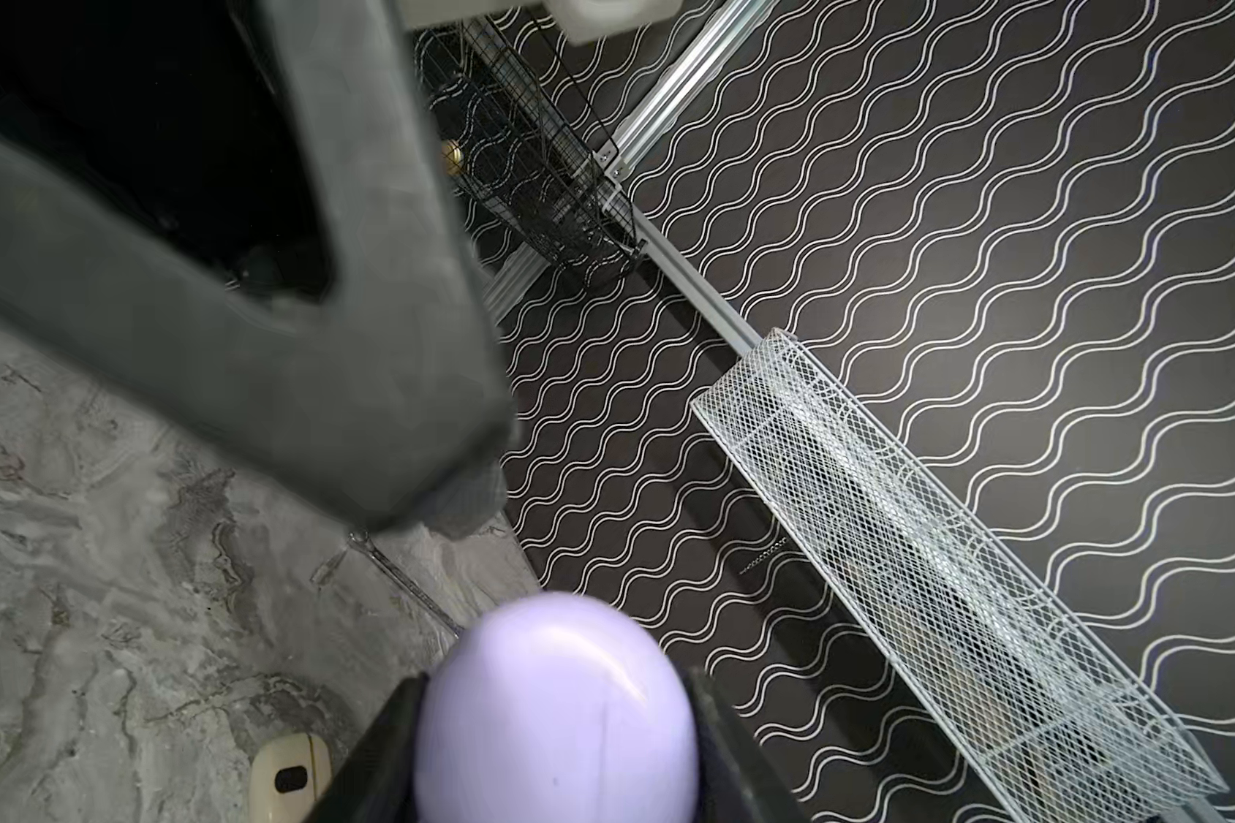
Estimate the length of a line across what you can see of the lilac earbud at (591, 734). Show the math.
True size ≈ 4.6 cm
Endpoints: (418, 734), (695, 734)
Apparent size = 695 − 418 = 277 px
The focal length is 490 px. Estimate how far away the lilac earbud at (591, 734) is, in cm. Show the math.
Depth = focal length × true size / apparent size = 490 × 4.6 / 277 = 8.1 cm
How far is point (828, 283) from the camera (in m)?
0.57
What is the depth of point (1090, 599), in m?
0.43
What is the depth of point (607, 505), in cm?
67.7
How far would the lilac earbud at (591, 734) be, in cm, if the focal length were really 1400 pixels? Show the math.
Depth = focal length × true size / apparent size = 1400 × 4.6 / 277 = 23.2 cm
